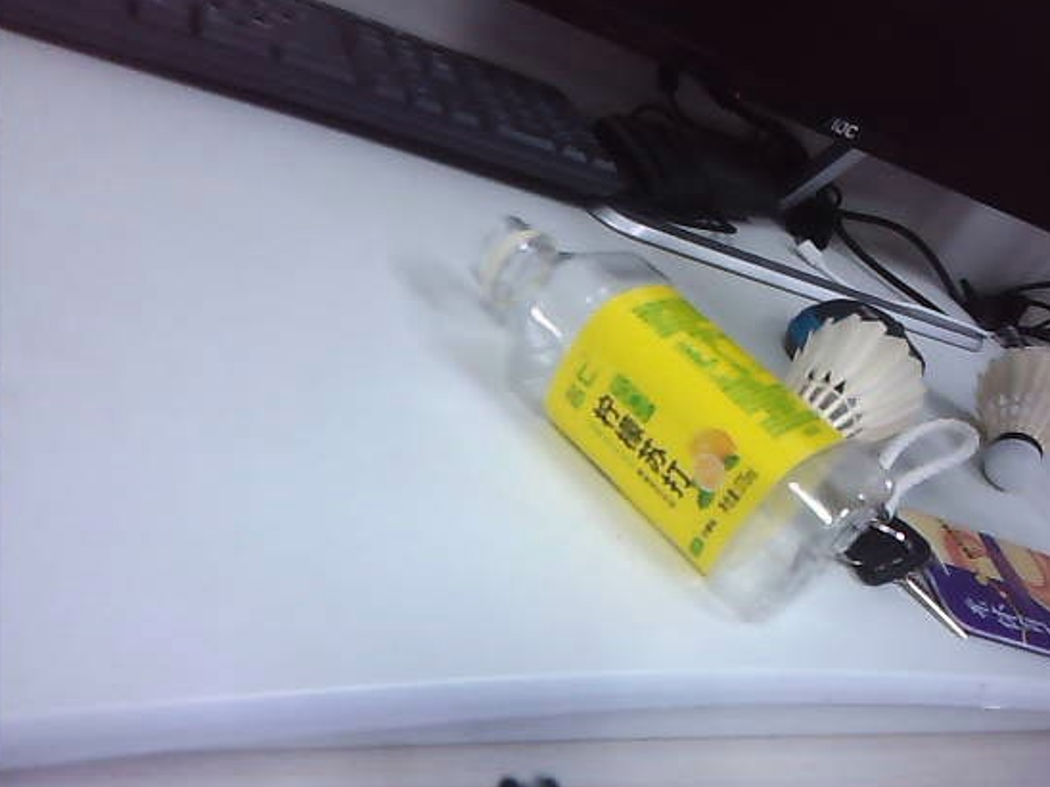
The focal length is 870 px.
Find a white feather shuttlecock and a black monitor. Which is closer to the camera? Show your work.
White feather shuttlecock: at (855, 372), depth ≈ 35.5 cm
Black monitor: at (1020, 100), depth ≈ 56.6 cm
Depths: 35.5 < 56.6
Closer: white feather shuttlecock
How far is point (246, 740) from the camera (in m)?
0.189
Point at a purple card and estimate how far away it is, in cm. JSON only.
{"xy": [1008, 592], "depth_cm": 36.9}
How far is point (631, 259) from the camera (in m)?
0.311
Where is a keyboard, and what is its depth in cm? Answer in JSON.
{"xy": [288, 52], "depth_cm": 39.7}
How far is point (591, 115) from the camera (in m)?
0.585
